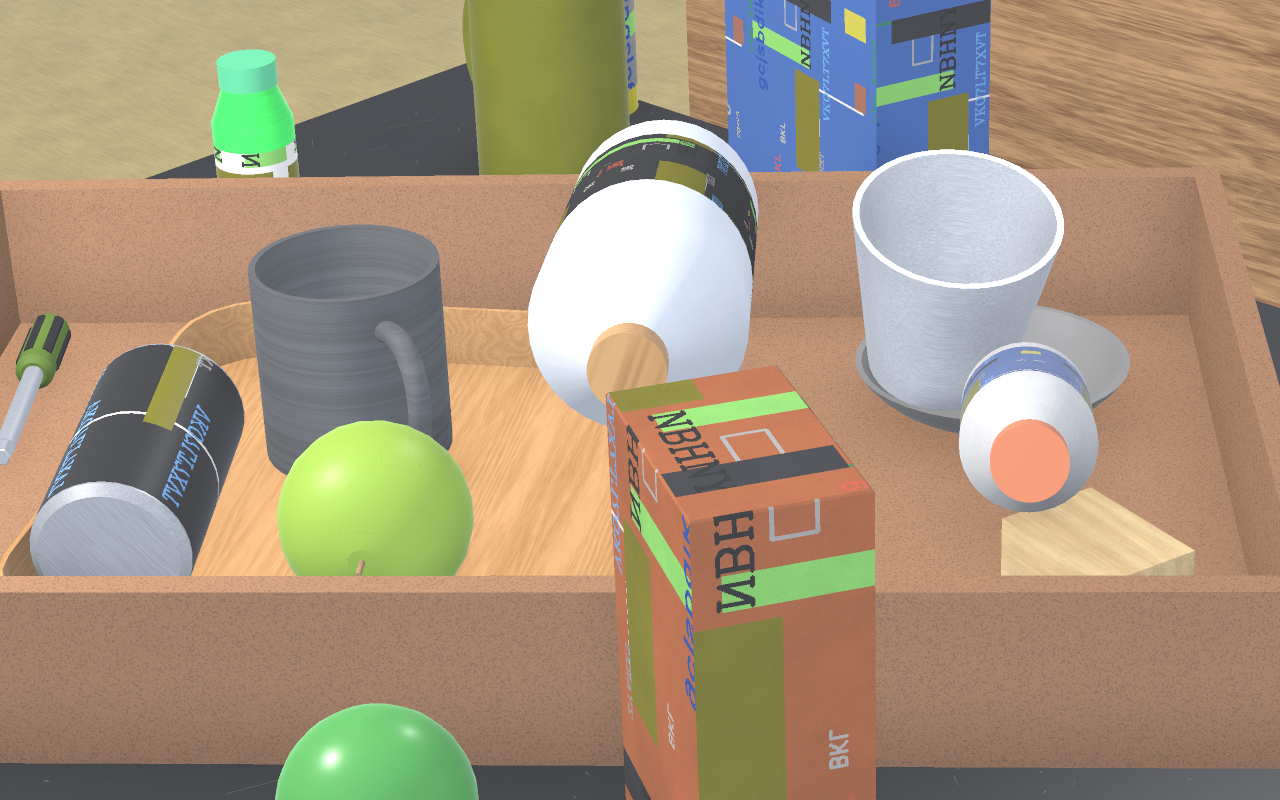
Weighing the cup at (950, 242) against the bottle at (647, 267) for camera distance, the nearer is the bottle.
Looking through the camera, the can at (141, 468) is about 46.7 inches away.
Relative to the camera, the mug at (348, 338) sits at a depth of 50.0 inches.
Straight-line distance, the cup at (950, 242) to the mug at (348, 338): 10.7 inches.
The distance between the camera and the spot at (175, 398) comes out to 48.6 inches.
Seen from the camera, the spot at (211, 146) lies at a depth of 133.1 inches.
